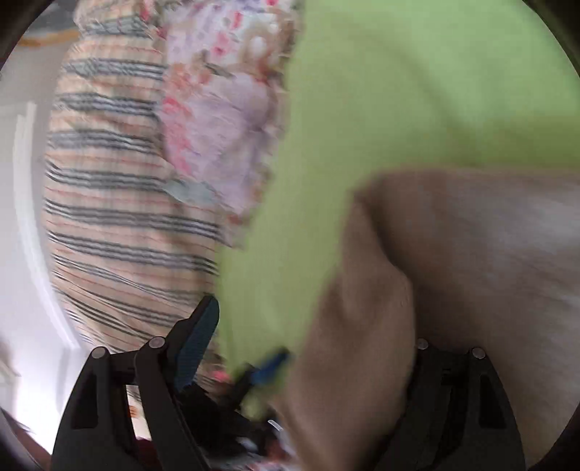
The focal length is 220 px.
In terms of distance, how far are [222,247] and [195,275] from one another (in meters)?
0.104

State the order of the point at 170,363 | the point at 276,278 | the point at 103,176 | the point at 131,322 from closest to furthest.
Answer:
the point at 170,363 < the point at 276,278 < the point at 103,176 < the point at 131,322

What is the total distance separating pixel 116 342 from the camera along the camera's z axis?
417 mm

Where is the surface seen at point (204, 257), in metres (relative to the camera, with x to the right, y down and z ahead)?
(-0.193, 0.041, 0.493)

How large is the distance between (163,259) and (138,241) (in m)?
0.071

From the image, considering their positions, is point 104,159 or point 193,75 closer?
point 193,75

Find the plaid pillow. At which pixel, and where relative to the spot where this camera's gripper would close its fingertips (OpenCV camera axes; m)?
[120,202], offset (-0.352, -0.114, 0.237)

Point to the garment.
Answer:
(452, 272)

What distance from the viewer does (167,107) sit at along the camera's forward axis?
0.959 feet

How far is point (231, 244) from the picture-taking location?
37.7cm

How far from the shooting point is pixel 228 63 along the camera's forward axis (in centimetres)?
22.2

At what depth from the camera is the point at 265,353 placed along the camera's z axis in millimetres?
237

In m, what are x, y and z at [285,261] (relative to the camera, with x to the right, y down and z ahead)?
(-0.002, 0.019, 0.204)

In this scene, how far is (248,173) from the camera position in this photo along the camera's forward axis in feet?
1.024

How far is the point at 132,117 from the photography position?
31.6 centimetres

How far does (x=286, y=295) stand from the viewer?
0.646 feet

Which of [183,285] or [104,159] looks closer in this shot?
[104,159]

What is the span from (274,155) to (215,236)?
0.298 m

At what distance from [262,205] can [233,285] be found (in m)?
0.163
